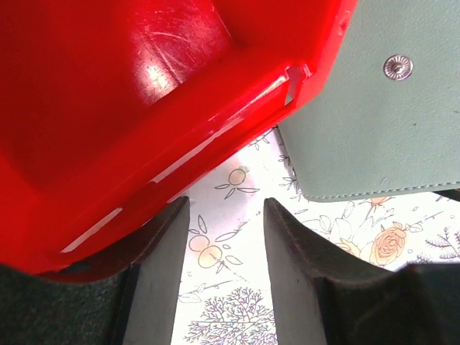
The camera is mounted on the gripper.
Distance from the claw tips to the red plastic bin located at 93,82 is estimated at 7.4 centimetres.
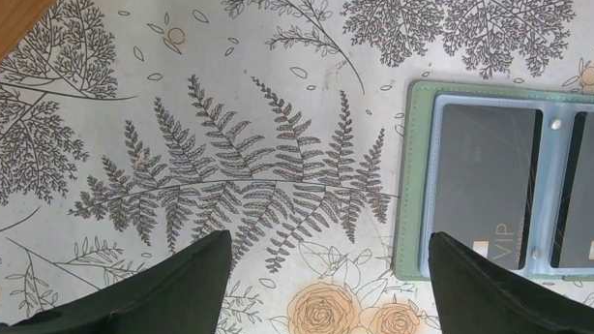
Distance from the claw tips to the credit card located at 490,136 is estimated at 10.9 centimetres.
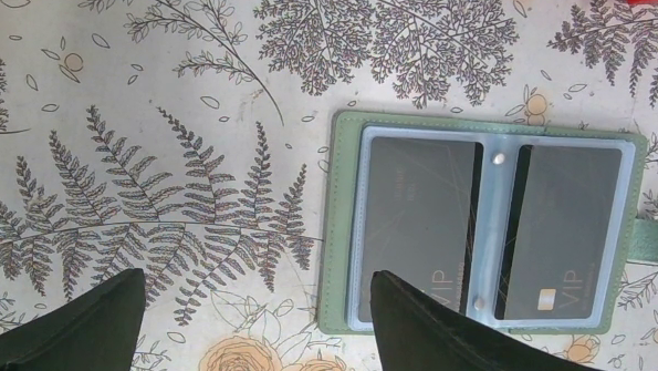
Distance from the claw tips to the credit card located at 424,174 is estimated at 10.6 centimetres.
